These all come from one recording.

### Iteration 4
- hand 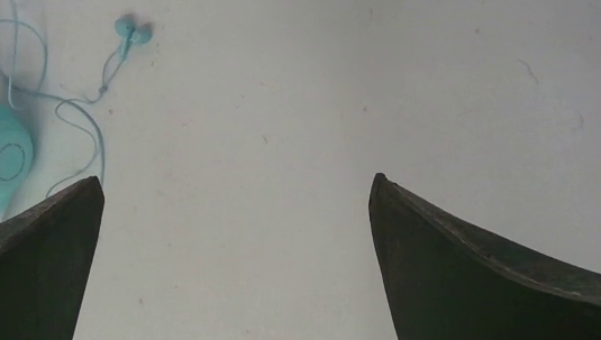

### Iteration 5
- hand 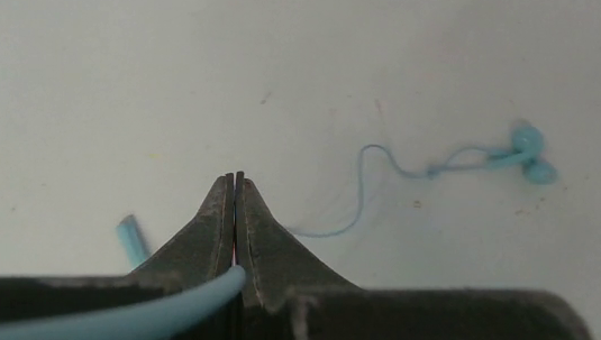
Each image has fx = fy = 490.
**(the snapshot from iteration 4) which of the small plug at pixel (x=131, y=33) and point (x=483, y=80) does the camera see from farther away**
small plug at pixel (x=131, y=33)


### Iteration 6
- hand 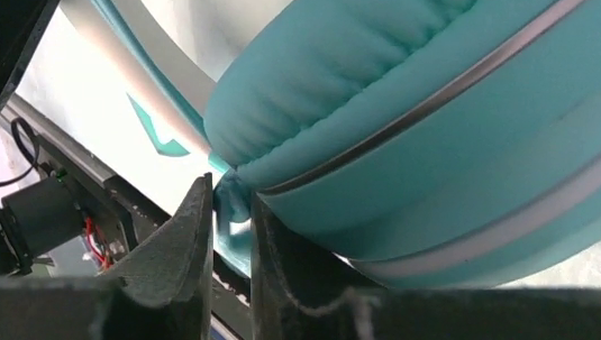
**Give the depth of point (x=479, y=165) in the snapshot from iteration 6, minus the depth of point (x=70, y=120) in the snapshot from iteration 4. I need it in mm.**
-326

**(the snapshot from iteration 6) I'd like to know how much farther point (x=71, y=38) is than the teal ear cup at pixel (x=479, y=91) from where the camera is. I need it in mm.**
238

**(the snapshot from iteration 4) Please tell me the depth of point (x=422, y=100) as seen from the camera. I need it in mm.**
332

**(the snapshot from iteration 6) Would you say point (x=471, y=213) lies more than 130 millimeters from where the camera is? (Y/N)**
N

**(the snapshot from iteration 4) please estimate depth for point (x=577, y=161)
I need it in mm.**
309

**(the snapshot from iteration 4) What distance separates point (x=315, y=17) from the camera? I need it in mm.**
352

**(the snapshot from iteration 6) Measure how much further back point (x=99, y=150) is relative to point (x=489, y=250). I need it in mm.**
276

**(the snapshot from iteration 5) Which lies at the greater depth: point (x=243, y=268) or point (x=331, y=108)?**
point (x=331, y=108)

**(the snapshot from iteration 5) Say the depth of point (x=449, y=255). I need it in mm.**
280

